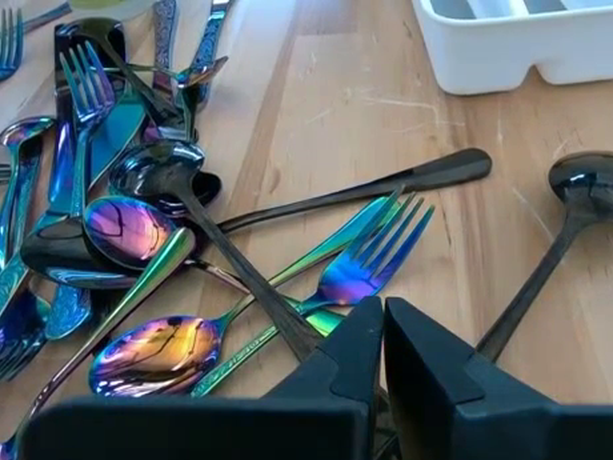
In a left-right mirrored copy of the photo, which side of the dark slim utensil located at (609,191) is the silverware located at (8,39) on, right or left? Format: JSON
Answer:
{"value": "right"}
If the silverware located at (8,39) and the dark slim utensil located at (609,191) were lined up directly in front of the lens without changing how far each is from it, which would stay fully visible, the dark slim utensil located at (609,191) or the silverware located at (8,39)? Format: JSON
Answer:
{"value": "the dark slim utensil"}
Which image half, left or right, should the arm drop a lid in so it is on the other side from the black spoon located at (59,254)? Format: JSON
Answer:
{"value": "right"}
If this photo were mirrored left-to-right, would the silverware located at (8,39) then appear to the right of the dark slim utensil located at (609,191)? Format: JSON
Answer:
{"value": "yes"}
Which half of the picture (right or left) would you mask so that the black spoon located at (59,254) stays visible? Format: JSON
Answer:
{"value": "right"}
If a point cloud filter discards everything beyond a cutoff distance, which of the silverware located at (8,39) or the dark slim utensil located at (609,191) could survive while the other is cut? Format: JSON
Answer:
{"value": "the dark slim utensil"}
